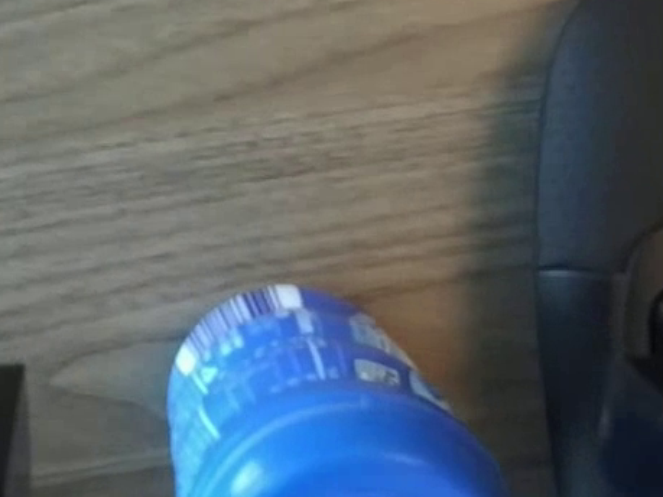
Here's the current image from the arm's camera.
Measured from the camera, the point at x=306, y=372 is 0.193 metres away.
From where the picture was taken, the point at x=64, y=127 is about 0.244 metres away.
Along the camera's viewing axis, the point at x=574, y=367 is 0.249 metres out.
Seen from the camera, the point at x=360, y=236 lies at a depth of 0.261 metres.
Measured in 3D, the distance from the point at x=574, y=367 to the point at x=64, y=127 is 0.128 metres.
